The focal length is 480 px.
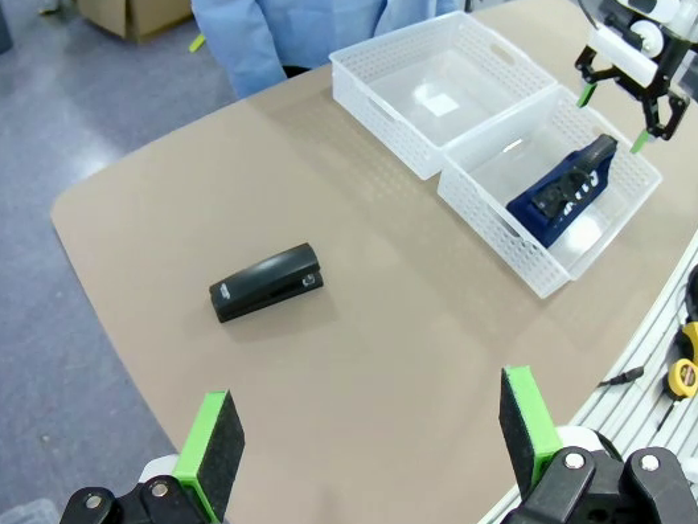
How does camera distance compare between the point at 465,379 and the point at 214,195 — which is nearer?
the point at 465,379

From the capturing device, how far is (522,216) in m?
0.566

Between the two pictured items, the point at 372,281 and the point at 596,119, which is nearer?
the point at 372,281

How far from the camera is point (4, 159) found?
1.658 meters

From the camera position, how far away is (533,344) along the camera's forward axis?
1.715ft

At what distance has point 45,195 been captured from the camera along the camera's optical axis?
62.93 inches

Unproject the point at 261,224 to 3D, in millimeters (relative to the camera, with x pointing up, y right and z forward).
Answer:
(44, -103, 556)

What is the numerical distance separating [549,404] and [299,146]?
1.466 feet

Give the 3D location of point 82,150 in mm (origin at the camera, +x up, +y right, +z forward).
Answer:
(458, -1092, 1726)

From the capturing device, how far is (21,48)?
203.9 cm

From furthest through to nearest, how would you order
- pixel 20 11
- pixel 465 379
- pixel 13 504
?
pixel 20 11 → pixel 13 504 → pixel 465 379

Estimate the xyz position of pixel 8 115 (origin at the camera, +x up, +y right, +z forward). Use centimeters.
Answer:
(68.5, -159.7, 178.1)

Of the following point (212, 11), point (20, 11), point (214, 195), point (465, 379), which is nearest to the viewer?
point (465, 379)

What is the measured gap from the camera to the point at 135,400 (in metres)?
1.281

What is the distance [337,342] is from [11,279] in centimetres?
149.3

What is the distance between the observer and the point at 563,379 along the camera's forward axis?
506mm

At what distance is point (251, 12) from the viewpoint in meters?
0.628

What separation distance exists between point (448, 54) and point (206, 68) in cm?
160.1

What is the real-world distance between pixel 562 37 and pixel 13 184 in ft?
6.452

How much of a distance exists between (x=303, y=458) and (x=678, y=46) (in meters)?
0.576

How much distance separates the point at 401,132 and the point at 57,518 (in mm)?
1342

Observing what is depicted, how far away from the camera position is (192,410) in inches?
17.36

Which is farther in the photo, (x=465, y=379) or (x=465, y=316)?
(x=465, y=316)
